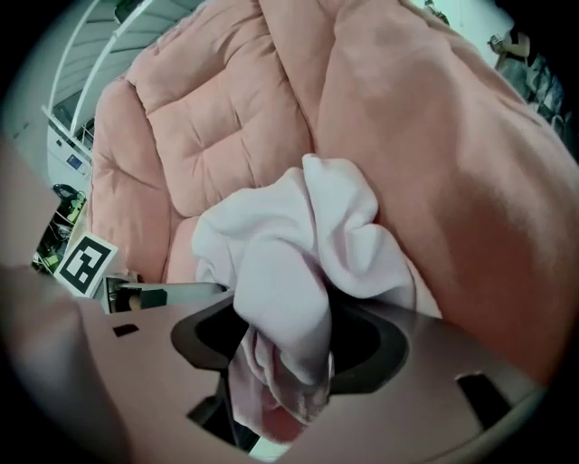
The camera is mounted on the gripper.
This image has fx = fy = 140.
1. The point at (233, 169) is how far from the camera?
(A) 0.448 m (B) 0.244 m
(B)
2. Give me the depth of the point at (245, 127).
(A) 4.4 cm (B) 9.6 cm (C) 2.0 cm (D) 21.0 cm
(D)
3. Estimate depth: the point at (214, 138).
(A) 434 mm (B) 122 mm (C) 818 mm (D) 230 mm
(D)
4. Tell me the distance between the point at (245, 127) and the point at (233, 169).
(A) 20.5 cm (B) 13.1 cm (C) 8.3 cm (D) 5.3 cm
(C)
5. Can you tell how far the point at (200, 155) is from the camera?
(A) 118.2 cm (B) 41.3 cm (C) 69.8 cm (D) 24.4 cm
(D)
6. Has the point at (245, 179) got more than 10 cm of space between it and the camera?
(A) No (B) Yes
(B)
